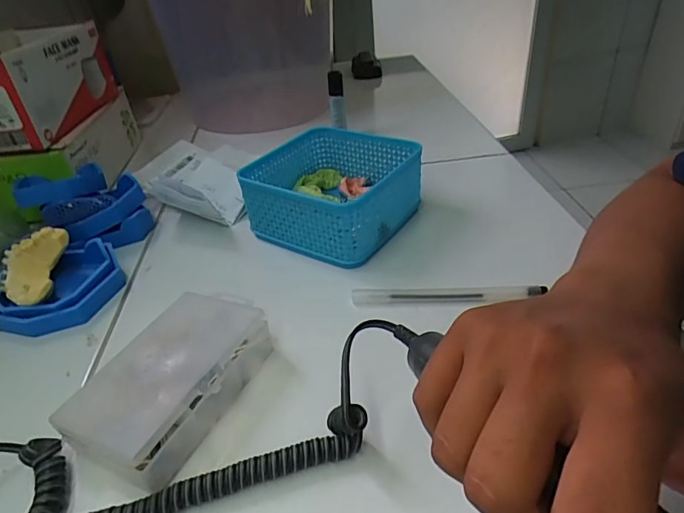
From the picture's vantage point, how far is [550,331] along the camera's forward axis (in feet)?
0.509

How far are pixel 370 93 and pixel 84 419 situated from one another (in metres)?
0.741

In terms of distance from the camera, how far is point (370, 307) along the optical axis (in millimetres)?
346

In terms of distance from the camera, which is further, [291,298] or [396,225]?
[396,225]

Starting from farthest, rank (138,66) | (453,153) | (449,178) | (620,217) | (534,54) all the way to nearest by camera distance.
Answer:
(534,54), (453,153), (138,66), (449,178), (620,217)

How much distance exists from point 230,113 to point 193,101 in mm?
65

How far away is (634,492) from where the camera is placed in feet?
0.407

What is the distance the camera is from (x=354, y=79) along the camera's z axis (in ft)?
2.654

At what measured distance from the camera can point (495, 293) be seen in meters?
0.343

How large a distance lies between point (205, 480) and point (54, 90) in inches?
16.18

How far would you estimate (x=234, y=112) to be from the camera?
830 millimetres

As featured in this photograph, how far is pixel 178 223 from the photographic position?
0.470 m

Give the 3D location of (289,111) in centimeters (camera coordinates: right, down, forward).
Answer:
(-8.9, -24.8, 78.9)

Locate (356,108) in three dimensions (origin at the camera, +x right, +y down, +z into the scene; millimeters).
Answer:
(26, -262, 817)

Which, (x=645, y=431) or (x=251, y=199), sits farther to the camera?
(x=251, y=199)

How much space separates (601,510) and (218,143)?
65.6 cm

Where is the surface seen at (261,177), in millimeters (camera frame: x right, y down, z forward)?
(-77, -75, 439)

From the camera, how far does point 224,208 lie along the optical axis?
18.47 inches

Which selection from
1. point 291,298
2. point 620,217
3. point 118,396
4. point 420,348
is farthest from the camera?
point 291,298

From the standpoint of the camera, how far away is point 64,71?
18.80 inches

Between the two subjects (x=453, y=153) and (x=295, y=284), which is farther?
(x=453, y=153)

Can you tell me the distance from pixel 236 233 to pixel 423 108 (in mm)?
605

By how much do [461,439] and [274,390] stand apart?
0.531 feet
